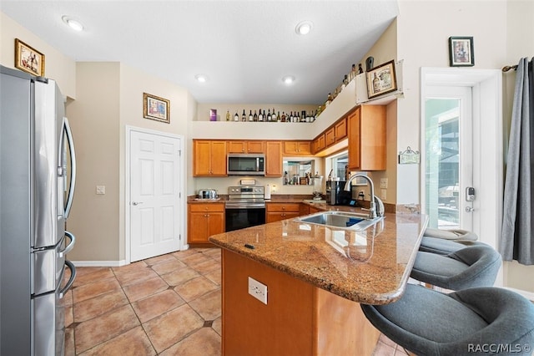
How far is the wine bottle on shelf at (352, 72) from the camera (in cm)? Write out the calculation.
Edges: (355, 64), (349, 81)
Real size ≈ 23.5 cm
Size in pixels = sqrt((355 - 349)^2 + (81 - 64)^2) = 18 px
Focal length ≈ 200 px
Depth = focal length * real size / size in pixels = 200 * 23.5 / 18 = 261.1 cm
